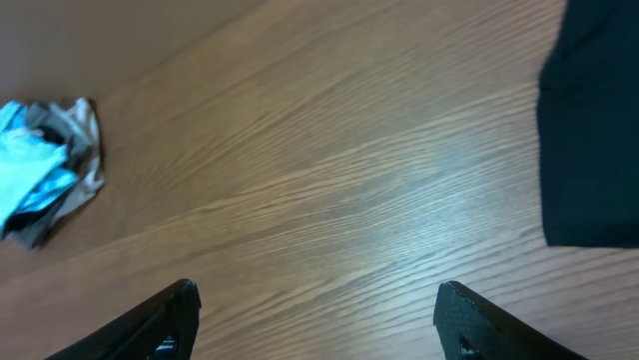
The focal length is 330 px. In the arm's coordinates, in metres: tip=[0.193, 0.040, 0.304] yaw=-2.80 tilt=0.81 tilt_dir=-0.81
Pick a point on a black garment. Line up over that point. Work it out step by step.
Black garment: pixel (589, 81)
Going straight down, the gripper lands at: (426, 282)
Error right in the picture ≈ 0.191 m
Error up in the picture ≈ 0.211 m
Picture right, in the arm's axes = (cos(yaw), sin(yaw)) = (cos(-2.80), sin(-2.80)) = (-0.942, -0.335)
Picture up, in the arm's axes = (-sin(yaw), cos(yaw)) = (0.335, -0.942)
Move = error right × picture right + error up × picture up = 0.191 × (-0.942, -0.335) + 0.211 × (0.335, -0.942) = (-0.109, -0.263) m
Target = tip + move = (0.193, 0.040) + (-0.109, -0.263) = (0.084, -0.223) m
Distance to move = √((-0.109)² + (-0.263)²) = 0.285 m
Lined up already (within 0.02 m)? 0.285 ≥ 0.02, so no
